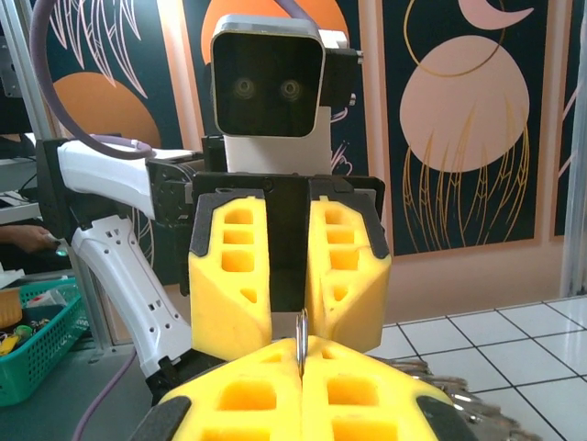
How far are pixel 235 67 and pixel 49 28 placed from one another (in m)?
0.68

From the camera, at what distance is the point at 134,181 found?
33.5cm

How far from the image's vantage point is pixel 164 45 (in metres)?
0.64

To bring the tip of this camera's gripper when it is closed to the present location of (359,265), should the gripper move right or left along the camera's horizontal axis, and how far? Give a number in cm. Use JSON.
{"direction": "right", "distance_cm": 2.0}

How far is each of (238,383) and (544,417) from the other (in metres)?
0.56

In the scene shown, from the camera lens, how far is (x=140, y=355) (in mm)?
418

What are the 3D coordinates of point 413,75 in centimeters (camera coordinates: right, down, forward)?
(22.5, -27.8, 67.6)

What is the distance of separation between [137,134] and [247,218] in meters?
0.62

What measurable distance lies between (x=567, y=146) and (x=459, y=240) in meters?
0.28

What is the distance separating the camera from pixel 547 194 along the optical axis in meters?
0.75

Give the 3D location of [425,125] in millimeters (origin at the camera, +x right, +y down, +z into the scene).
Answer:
(257, -192, 703)

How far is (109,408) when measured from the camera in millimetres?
570

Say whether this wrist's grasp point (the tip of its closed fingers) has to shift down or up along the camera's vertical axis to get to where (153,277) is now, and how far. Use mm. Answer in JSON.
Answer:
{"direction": "down", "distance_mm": 32}

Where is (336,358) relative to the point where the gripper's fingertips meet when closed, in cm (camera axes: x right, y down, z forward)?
(0.7, -0.5, -1.4)

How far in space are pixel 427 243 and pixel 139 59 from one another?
66.1 cm

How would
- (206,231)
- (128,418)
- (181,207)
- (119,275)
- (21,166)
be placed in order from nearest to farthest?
(206,231), (181,207), (119,275), (128,418), (21,166)

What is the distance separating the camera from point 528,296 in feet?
2.61

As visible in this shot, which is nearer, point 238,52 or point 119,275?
point 238,52

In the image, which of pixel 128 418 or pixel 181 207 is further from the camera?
pixel 128 418

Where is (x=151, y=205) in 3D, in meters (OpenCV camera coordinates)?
(-0.126, -0.017, 0.323)

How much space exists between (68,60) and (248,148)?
63.8 centimetres

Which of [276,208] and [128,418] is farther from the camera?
[128,418]

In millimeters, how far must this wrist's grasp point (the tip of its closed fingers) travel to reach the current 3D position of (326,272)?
30

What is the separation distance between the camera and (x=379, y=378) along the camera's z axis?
2.72 inches

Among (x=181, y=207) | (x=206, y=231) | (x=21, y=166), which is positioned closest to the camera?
(x=206, y=231)

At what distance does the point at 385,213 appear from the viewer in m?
0.74

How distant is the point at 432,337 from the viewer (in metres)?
0.66
